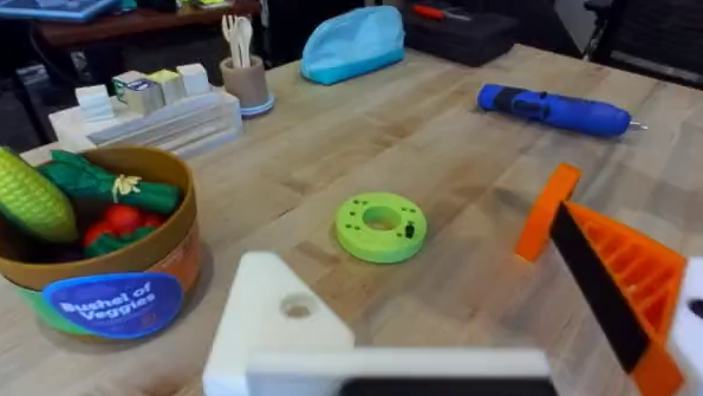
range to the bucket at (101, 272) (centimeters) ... 26
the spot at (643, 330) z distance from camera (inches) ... 4
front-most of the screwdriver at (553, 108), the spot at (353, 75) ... screwdriver at (553, 108)
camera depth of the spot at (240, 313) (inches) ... 4
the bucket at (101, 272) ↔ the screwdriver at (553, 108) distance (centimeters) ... 58
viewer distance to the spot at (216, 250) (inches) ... 16
